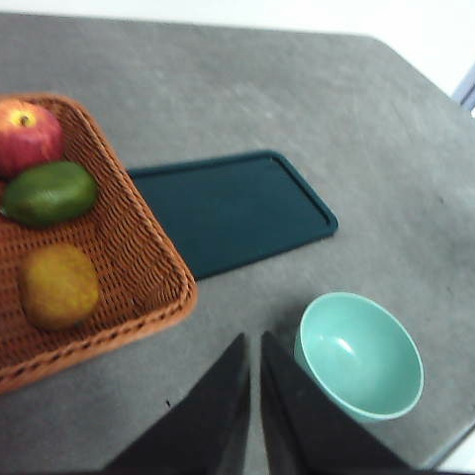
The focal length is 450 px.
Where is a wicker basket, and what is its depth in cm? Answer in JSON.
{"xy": [144, 259], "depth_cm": 39.7}
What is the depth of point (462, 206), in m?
0.736
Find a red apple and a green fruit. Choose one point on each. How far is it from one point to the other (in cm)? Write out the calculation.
Red apple: at (21, 136), depth ≈ 39.9 cm
Green fruit: at (50, 193), depth ≈ 39.2 cm
Offset across the image ≈ 5.9 cm
Depth offset = 39.9 − 39.2 = 0.7 cm
Total distance = √(offset across the image² + depth offset²) = √(5.9² + 0.7²) = 5.9 cm
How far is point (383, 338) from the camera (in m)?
0.442
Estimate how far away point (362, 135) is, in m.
0.781
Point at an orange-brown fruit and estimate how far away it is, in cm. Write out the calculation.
Location: (59, 287)
Edge pixels: (50, 244), (67, 329)
Apparent size = √((67 − 50)² + (329 − 244)²) = 87 px
Actual size ≈ 6.9 cm
Depth = focal length × actual size ÷ apparent size = 450 × 6.9 ÷ 87 = 35.7 cm
